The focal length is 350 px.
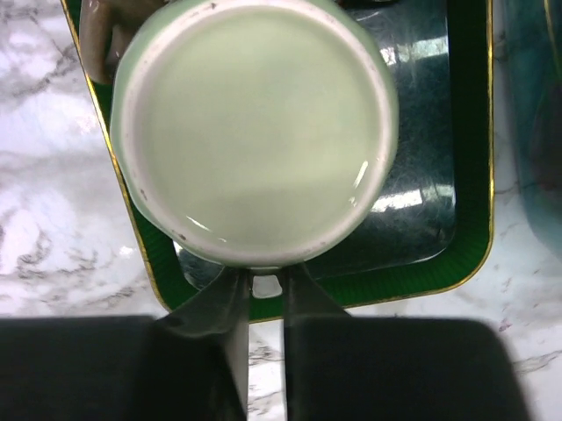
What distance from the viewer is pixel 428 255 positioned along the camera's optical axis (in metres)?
0.202

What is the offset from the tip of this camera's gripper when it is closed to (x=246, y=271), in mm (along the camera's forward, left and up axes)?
(-36, 6, 0)

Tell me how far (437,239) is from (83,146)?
8.09 inches

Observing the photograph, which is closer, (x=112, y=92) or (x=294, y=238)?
(x=294, y=238)

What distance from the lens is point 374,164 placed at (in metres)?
0.100

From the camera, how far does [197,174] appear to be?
0.316 ft

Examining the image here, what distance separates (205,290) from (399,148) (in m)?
0.134

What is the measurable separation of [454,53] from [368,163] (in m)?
0.112

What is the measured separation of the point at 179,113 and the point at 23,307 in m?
0.204

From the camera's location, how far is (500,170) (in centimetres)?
19.2

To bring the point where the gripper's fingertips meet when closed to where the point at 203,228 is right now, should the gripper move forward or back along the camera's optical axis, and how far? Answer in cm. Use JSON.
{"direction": "back", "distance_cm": 4.9}

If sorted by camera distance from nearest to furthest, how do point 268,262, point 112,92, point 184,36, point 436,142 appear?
point 184,36
point 268,262
point 112,92
point 436,142

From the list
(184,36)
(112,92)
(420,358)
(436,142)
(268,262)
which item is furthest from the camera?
(436,142)

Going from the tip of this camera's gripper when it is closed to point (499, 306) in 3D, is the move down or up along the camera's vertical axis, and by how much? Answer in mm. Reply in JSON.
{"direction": "down", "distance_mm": 40}

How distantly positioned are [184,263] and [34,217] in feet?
0.298

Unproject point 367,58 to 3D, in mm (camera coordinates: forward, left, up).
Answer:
(92, -23, 41)

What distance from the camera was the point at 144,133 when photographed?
0.092m

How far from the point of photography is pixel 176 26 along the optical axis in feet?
0.279

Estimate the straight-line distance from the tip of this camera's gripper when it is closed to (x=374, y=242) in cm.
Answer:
7.8

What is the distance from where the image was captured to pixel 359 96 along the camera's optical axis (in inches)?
3.74

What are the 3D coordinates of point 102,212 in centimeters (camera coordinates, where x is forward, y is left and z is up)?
(19.8, 10.4, 0.0)

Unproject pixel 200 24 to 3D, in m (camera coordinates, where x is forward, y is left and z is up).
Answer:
(0.086, 0.021, 0.047)

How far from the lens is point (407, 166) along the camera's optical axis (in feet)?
0.613

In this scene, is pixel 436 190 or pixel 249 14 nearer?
pixel 249 14

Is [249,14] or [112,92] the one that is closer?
[249,14]

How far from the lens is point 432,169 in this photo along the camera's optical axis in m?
0.187

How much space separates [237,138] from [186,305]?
0.151ft
